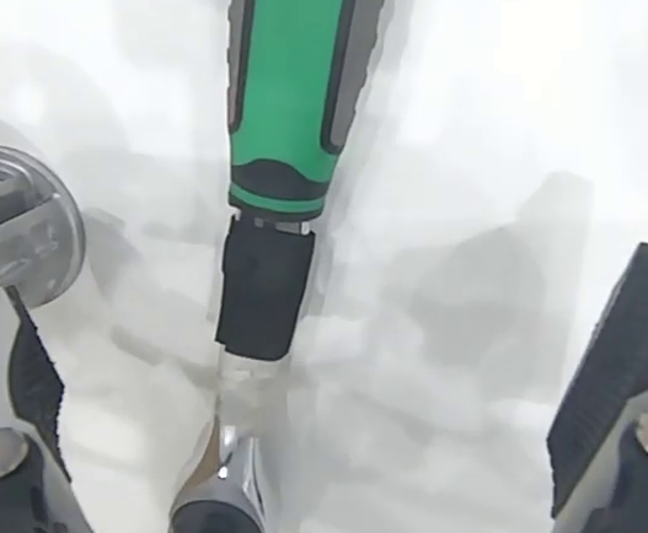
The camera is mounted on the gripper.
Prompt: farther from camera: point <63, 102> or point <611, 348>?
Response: Point <63, 102>.

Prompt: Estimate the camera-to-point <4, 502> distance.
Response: 7.7 centimeters.

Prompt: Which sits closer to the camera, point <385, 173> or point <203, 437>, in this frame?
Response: Point <385, 173>.

